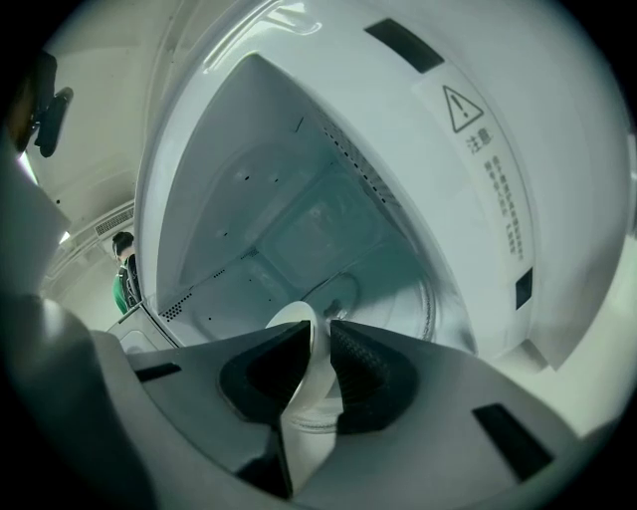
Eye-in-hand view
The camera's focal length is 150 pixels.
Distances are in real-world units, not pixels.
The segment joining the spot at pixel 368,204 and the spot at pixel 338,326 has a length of 229 millimeters.
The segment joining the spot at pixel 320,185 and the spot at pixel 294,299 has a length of 265 millimeters.
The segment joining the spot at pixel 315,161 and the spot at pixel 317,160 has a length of 3 millimeters.
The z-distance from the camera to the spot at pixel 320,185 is 271 millimeters.
